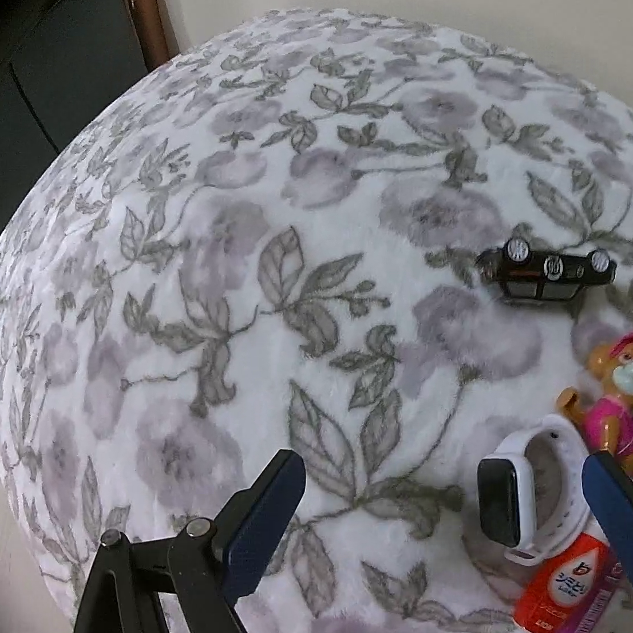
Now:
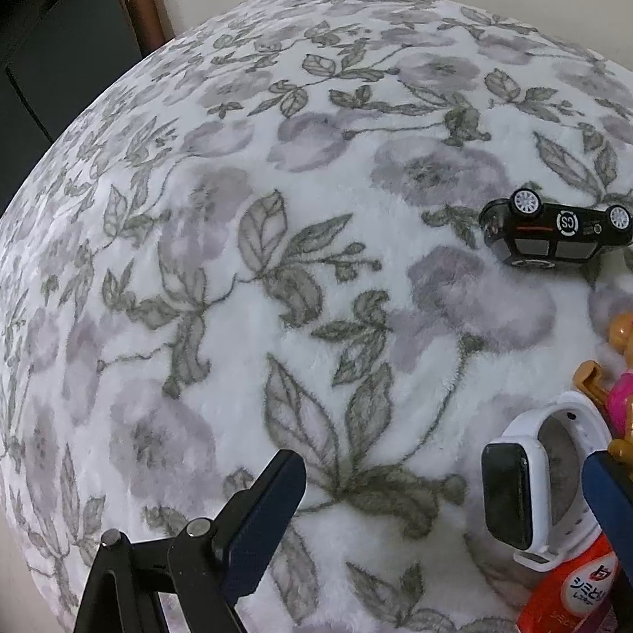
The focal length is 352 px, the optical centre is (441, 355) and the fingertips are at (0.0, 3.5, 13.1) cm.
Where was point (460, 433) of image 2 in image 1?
[458, 449]
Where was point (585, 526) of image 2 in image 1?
[565, 529]
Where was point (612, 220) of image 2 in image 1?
[593, 264]
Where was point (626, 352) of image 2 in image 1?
[603, 379]
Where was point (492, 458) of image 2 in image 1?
[486, 471]
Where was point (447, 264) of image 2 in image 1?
[448, 302]
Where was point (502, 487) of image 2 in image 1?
[494, 496]
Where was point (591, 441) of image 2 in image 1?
[571, 456]
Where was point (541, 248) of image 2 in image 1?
[530, 290]
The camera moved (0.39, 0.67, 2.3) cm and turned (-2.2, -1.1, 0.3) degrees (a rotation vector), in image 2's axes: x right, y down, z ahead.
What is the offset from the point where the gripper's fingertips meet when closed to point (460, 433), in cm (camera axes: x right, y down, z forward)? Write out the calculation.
In image 1: (458, 449)
Lens distortion: small
Corrected for the turn = (458, 449) rotated by (2.2, 1.1, -0.3) degrees = (465, 435)
Shift in x = 465 - 460 = 5 px, too small to triangulate
Estimated depth ~ 13.2 cm
Right of the camera = (x - centre x) * depth / focal length = (460 - 441) * 13.2 / 352 = 0.7 cm
Down from the camera = (y - centre y) * depth / focal length = (433 - 355) * 13.2 / 352 = 2.9 cm
Offset = (right, down, depth) - fingertips = (0.7, 2.9, 13.2) - (0.0, 3.5, 13.1) = (0.7, -0.6, 0.1) cm
Is that point where the fingertips would close? yes
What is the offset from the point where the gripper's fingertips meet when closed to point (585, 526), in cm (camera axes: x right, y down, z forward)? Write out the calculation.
In image 1: (565, 529)
Lens distortion: noticeable, but triangulation still works here
Corrected for the turn = (565, 529) rotated by (2.2, 1.1, -0.3) degrees = (571, 513)
Shift in x = 571 - 585 = -14 px
Pixels from centre = 571 - 441 = 130 px
Depth = (focal length * move right - pixels from centre * move ahead) / shift = (352 * 0.39 - 130 * 2.3) / (-14) = (137.28 - 299) / (-14) = -161.72 / (-14) = 11.6 cm
Right of the camera ~ 5.5 cm
Down from the camera ~ 6.6 cm
Offset = (right, down, depth) - fingertips = (5.5, 6.6, 11.6) - (0.0, 3.5, 13.1) = (5.5, 3.1, -1.5) cm
Is that point where the fingertips would close? no
